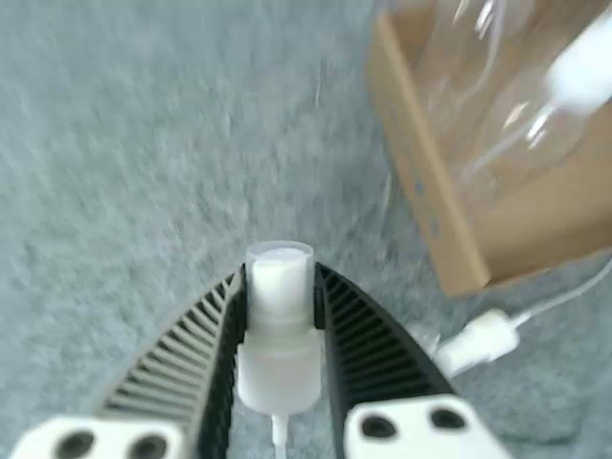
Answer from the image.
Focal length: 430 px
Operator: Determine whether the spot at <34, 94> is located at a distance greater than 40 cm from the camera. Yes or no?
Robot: no
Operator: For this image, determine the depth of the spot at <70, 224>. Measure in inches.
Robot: roughly 10.0 in
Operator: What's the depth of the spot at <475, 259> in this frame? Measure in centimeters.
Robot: roughly 20.0 cm
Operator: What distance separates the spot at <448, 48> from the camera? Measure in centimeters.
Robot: roughly 26.8 cm
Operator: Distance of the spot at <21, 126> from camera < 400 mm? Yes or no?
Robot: yes
